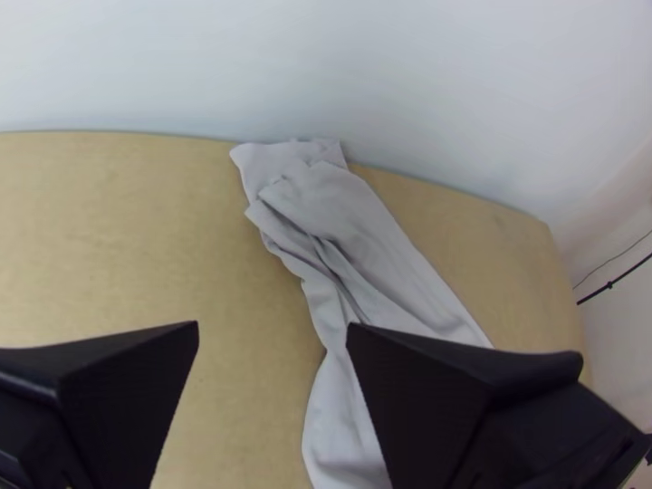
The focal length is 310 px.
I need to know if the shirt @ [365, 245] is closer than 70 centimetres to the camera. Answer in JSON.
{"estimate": true}
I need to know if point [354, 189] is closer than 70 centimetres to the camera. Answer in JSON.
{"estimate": true}
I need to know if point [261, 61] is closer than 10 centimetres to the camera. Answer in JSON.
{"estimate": false}
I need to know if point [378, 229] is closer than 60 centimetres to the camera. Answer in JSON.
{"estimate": true}
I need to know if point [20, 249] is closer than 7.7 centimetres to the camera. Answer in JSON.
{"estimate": false}
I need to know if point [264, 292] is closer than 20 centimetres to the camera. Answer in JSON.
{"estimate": false}
